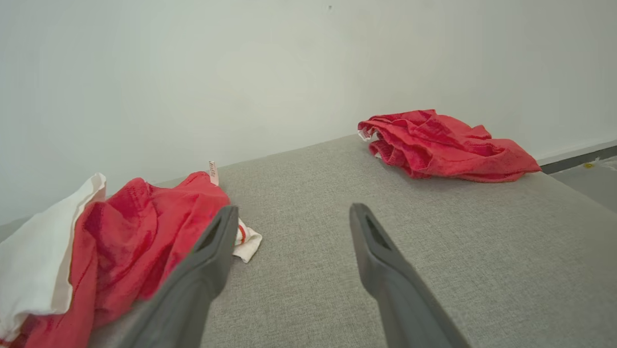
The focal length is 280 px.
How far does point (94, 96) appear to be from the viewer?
0.557m

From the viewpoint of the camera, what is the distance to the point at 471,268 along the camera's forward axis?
0.671ft

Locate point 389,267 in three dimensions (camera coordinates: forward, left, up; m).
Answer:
(0.081, -0.024, -0.028)

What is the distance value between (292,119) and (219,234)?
568 mm

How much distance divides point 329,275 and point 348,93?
1.634 ft

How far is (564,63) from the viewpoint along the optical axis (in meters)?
0.691

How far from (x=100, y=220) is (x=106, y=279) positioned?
1.94 inches

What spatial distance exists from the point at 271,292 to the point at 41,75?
642 millimetres

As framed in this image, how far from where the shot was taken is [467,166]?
0.923 feet

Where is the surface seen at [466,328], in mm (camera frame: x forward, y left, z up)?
(167, -101, -98)

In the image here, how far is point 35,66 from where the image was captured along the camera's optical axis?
1.711 ft

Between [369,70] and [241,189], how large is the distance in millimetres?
419

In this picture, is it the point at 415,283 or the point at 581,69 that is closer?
the point at 415,283

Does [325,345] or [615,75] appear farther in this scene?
[615,75]

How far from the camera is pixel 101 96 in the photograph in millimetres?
560

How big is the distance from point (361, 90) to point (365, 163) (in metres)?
0.317

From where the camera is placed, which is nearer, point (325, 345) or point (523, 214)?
point (325, 345)

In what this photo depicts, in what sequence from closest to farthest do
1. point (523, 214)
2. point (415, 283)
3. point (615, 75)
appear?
point (415, 283), point (523, 214), point (615, 75)

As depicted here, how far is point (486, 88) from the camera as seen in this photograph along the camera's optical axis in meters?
0.684

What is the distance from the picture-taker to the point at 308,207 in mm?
299

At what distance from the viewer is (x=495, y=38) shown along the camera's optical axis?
0.645 meters

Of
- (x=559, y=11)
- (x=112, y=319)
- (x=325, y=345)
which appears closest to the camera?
(x=325, y=345)

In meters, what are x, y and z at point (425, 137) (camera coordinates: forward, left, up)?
(0.311, -0.127, 0.039)
